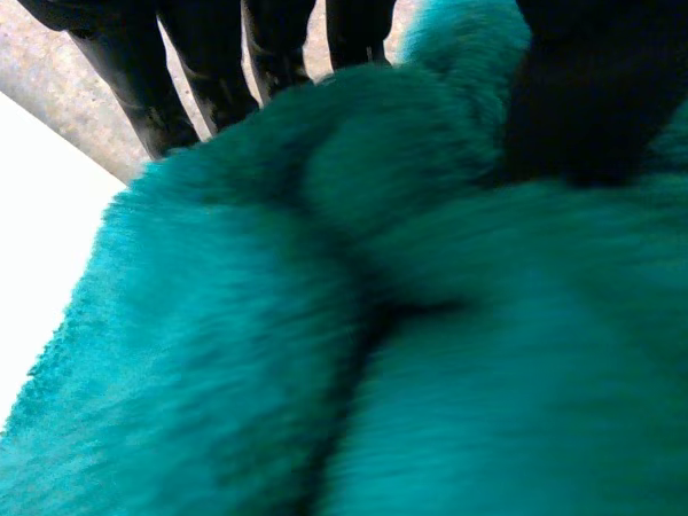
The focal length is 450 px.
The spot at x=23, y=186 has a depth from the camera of 42.8 cm.
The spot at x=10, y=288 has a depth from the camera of 41.0 cm.
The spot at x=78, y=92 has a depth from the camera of 46.0 cm.
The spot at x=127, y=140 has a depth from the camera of 46.9 cm.
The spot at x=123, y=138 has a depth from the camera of 46.8 cm.
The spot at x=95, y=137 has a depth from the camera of 46.8 cm.
